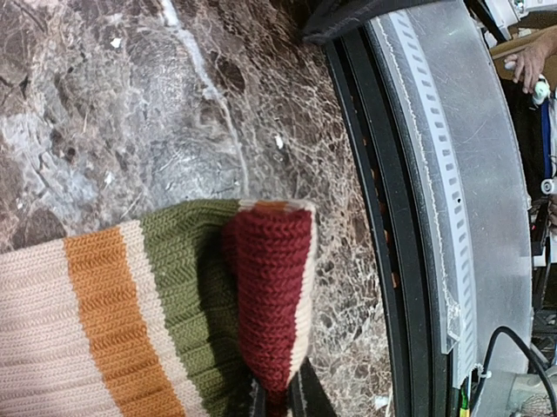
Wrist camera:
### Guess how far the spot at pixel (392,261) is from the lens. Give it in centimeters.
around 15.1 centimeters

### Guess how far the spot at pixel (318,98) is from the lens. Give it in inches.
around 5.1 inches

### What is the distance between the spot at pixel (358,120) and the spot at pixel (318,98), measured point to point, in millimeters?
around 33 millimeters

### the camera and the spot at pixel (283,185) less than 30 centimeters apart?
yes

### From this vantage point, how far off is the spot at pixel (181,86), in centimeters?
around 9.3 centimeters

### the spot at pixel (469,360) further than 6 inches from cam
yes

